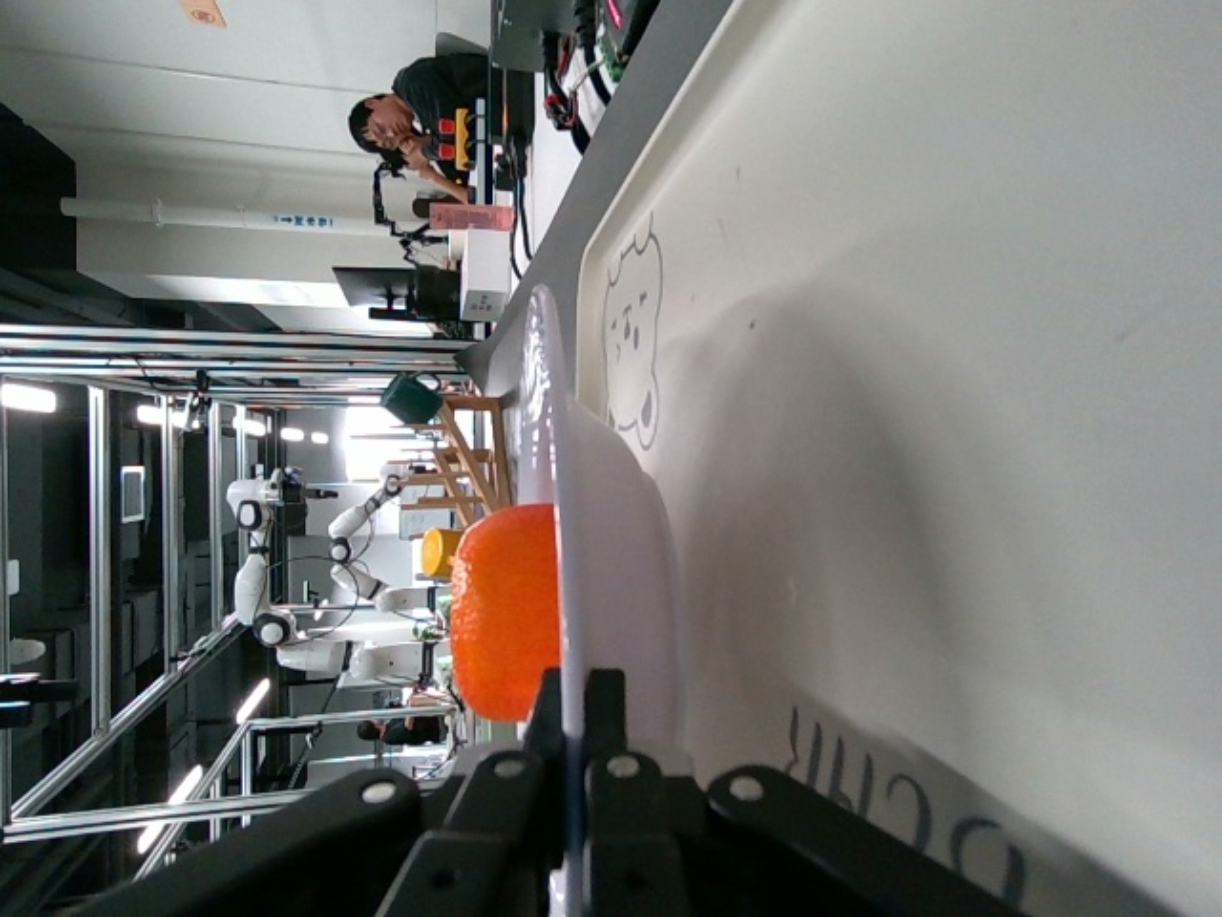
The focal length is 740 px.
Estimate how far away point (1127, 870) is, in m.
0.093
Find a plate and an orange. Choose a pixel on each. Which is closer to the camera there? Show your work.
Plate: at (621, 602), depth ≈ 16.6 cm
Orange: at (503, 581), depth ≈ 19.6 cm
Depths: 16.6 < 19.6
Answer: plate
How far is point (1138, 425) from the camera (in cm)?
9.3
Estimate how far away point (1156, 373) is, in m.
0.091
